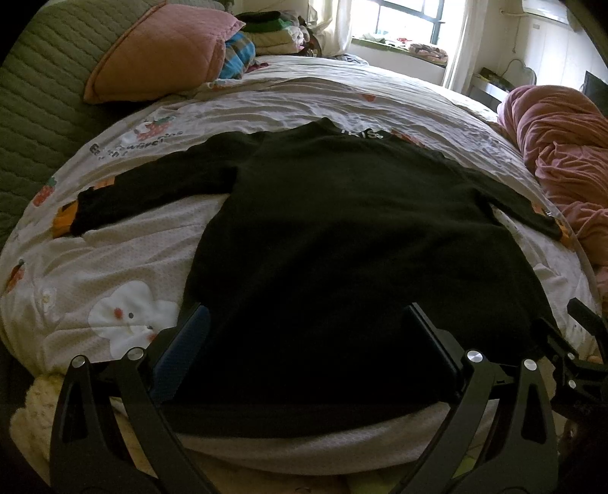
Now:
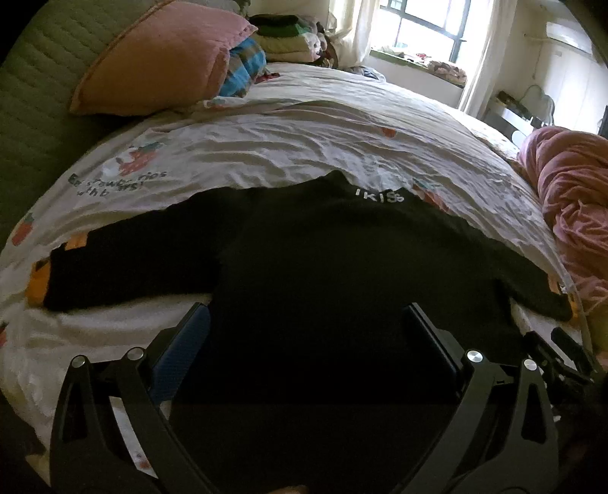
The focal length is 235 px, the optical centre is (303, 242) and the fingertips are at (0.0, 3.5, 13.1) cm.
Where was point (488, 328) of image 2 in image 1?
[473, 223]
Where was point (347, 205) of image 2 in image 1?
[334, 139]
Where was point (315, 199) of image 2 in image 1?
[308, 136]
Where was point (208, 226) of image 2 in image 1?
[224, 154]
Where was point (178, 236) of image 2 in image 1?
[199, 162]
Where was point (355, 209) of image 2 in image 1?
[341, 141]
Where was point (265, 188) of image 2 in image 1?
[267, 132]
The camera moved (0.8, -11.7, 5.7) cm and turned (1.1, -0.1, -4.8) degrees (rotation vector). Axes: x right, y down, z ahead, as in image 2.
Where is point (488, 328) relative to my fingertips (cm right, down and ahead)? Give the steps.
Same point in image 1: (473, 223)
Lens distortion: too large to triangulate
Estimated depth ≈ 21.9 cm
Right of the camera ≈ 24.2 cm
Down from the camera ≈ 11.3 cm
From the fingertips = (right, down, depth) − fingertips = (24.2, 11.3, 21.9) − (0.0, 3.5, 13.1) = (24.2, 7.8, 8.8) cm
Would the fingertips close on that exact spot? no
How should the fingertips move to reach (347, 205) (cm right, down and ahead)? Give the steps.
Same point in image 1: (334, 139)
Lens distortion: too large to triangulate
Estimated depth ≈ 32.9 cm
Right of the camera ≈ 6.3 cm
Down from the camera ≈ -5.3 cm
From the fingertips = (right, down, depth) − fingertips = (6.3, -5.3, 32.9) − (0.0, 3.5, 13.1) = (6.3, -8.8, 19.8) cm
Would the fingertips close on that exact spot? no
